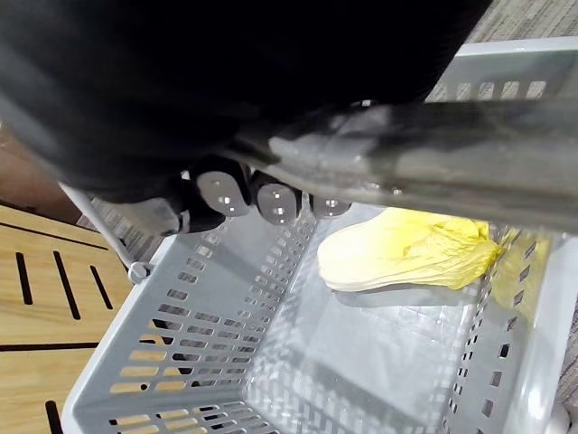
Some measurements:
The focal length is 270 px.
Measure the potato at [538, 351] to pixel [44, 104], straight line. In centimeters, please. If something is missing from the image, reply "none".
none
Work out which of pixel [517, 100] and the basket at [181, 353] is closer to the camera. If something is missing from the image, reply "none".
pixel [517, 100]
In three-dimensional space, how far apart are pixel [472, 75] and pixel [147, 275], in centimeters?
26.7
